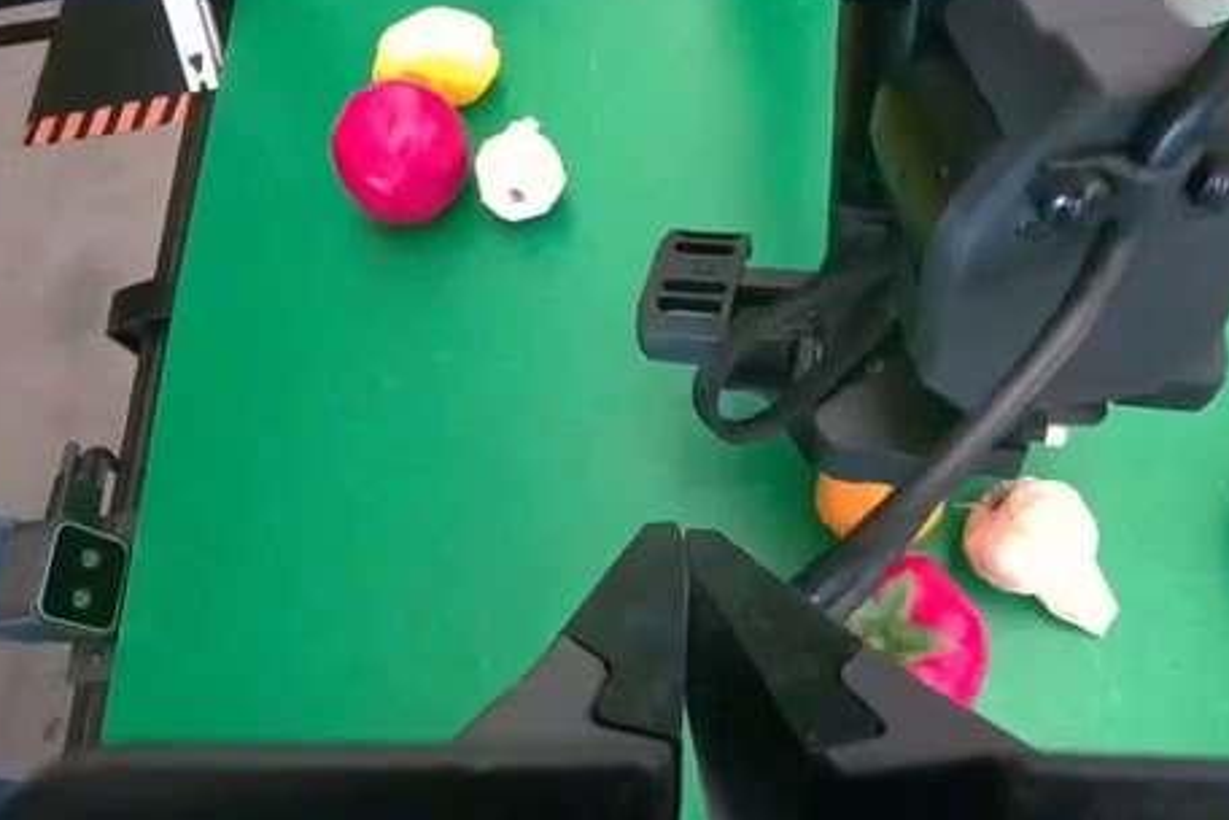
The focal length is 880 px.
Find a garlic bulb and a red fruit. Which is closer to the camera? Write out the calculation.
Garlic bulb: at (1030, 538), depth ≈ 30.7 cm
Red fruit: at (397, 144), depth ≈ 41.3 cm
Compare the depths: 30.7 < 41.3
Answer: garlic bulb
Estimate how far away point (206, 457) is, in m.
0.424
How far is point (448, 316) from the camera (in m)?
0.435
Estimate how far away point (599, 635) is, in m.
0.074
